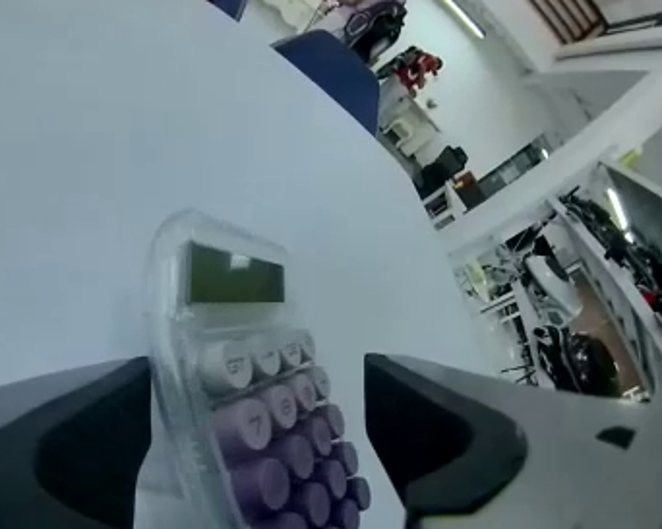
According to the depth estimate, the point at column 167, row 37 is 0.24 m from the camera.
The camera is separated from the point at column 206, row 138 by 0.22 m.
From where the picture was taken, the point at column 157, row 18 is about 0.24 m away.
